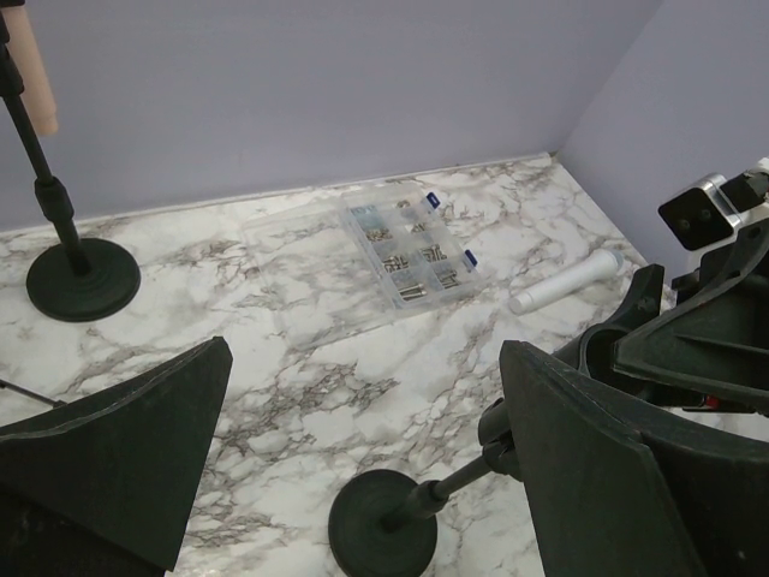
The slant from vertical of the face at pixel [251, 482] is 90 degrees.
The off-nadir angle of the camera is 39 degrees.
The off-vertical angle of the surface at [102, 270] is 84 degrees.
